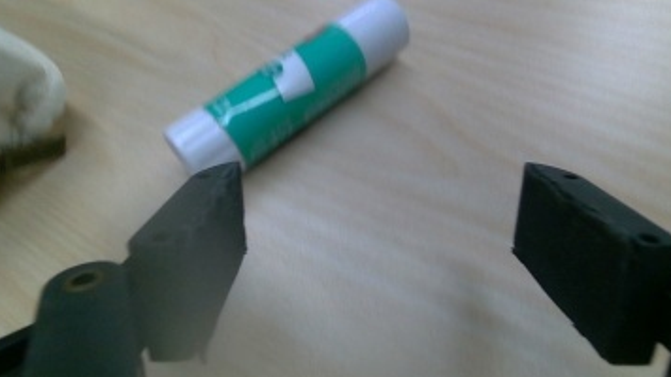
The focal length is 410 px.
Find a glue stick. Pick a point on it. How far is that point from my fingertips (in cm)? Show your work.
Where the fingertips would meet: at (376, 187), depth ≈ 11.2 cm
Glue stick: at (245, 121), depth ≈ 13.4 cm
Forward = object depth - fingertip depth = 13.4 - 11.2 = 2.2 cm
Right of the fingertips ≈ -4.1 cm
Down from the fingertips ≈ -2.0 cm
Straight-line distance = √(forward² + right² + down²) = √(2.2² + (-4.1)² + (-2.0)²) = 5.1 cm
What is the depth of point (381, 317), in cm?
12.1
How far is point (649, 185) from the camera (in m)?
0.144
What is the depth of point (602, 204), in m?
0.075
